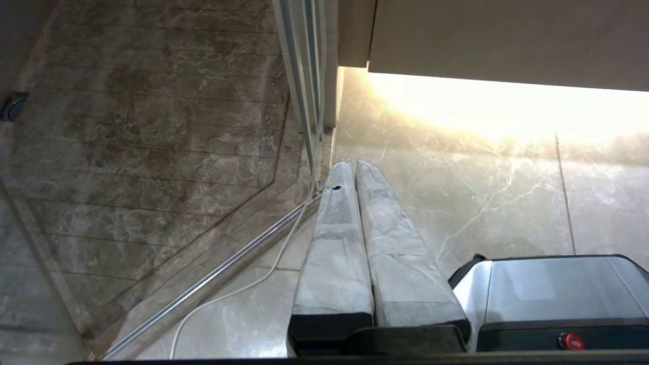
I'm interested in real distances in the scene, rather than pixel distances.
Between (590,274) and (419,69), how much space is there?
0.408 metres

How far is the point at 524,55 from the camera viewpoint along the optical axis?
53.8cm

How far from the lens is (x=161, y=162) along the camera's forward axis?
725mm

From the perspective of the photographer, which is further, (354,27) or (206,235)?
(206,235)

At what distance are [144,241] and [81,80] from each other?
0.462 metres

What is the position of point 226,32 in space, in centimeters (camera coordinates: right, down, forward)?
(-24.8, -39.7, 85.9)

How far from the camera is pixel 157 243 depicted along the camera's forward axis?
659mm

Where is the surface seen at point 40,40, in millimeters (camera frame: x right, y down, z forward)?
(-728, -376, 862)

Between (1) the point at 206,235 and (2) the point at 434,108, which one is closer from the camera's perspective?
(1) the point at 206,235

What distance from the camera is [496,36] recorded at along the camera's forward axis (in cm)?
51.4

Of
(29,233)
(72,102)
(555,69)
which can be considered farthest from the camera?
(72,102)

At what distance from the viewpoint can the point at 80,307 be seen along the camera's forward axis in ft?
2.051

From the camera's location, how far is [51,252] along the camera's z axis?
2.154 ft

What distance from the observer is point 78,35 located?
86.5 centimetres

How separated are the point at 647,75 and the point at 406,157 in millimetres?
424

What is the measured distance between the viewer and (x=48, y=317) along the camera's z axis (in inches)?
24.26

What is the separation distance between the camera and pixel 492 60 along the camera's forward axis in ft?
1.800

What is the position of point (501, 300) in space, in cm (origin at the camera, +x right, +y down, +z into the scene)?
(24.9, 16.0, 45.4)

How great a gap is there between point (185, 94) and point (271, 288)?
501mm

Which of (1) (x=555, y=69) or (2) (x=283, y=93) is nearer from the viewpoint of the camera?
(1) (x=555, y=69)

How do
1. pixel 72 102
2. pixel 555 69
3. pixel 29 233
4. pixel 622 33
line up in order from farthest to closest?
pixel 72 102 > pixel 29 233 > pixel 555 69 > pixel 622 33

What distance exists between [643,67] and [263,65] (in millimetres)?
737

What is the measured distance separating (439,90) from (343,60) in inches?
13.23
